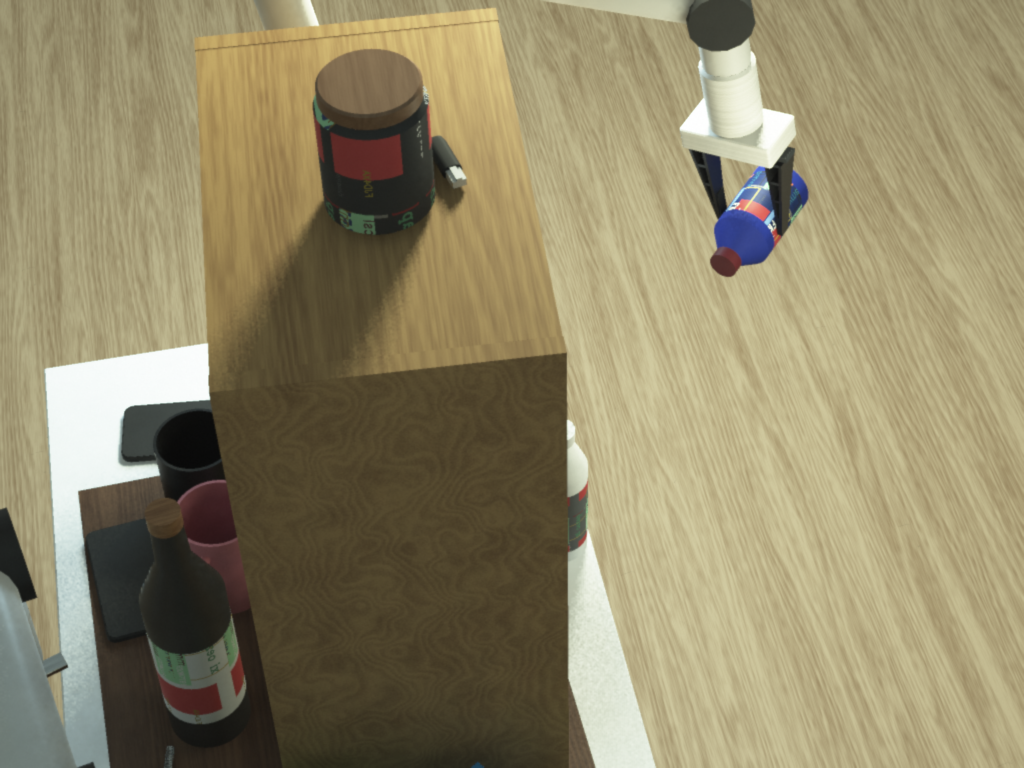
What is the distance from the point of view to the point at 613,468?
2940mm

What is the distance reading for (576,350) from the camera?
3102 mm

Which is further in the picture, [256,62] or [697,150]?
[697,150]

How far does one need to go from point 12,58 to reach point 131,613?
6.229ft

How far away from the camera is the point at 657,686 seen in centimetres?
268.4

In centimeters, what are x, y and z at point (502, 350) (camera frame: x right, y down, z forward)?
(-0.7, -2.4, 144.9)

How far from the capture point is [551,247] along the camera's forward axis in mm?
3257

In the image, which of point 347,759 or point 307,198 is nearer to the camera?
point 307,198

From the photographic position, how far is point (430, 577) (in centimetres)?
161.7

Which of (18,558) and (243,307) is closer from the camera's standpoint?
(243,307)

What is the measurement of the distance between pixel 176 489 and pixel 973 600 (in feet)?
4.06

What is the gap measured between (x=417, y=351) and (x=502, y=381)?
0.07 meters

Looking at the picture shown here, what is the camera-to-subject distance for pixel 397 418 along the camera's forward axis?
147.4cm

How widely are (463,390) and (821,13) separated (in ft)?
7.77

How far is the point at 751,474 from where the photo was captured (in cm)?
292.7

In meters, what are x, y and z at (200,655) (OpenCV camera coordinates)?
(-0.273, 0.238, 1.780)

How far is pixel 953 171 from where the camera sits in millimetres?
3358

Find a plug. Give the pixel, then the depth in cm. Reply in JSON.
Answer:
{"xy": [447, 162], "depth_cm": 157.0}
